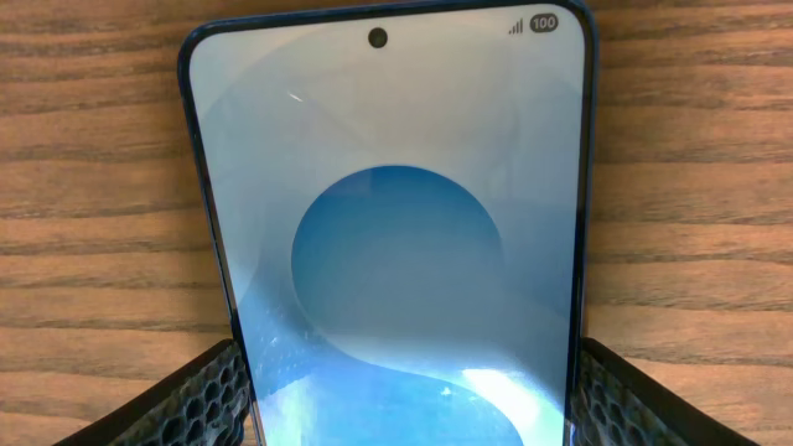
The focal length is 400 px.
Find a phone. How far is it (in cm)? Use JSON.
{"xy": [389, 119], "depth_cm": 7.3}
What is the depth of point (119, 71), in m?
0.081
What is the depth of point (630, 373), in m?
0.074
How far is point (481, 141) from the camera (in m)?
0.073
